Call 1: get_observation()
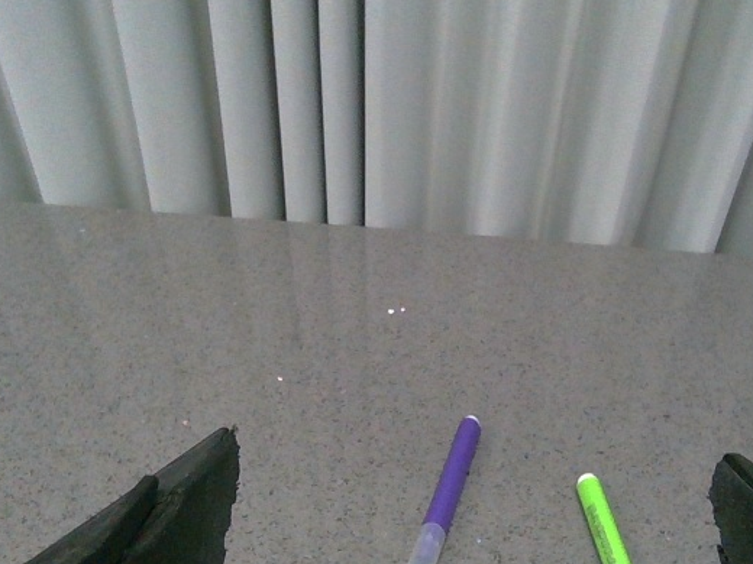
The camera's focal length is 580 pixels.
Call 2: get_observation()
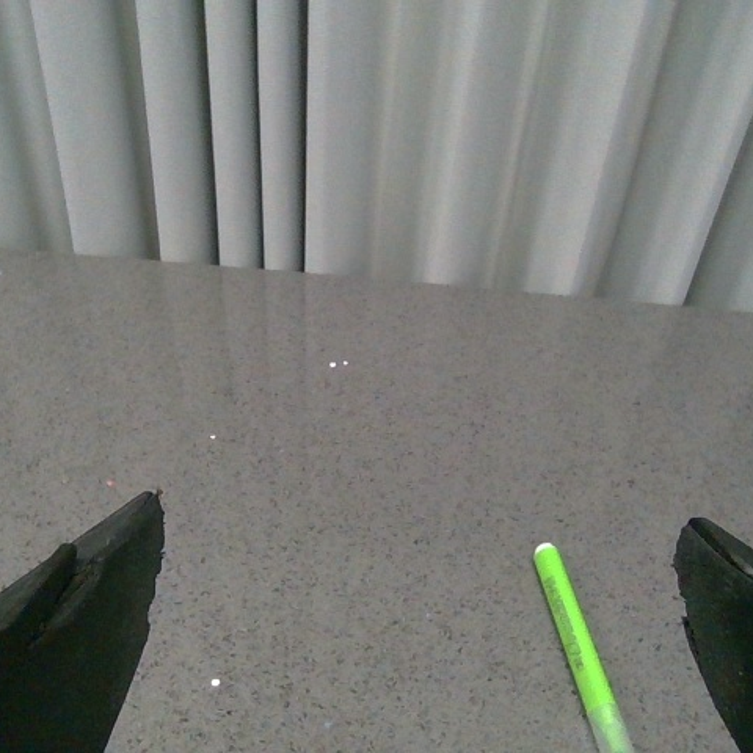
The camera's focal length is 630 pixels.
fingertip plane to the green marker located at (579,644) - 132 mm.
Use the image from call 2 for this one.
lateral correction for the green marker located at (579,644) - Right.
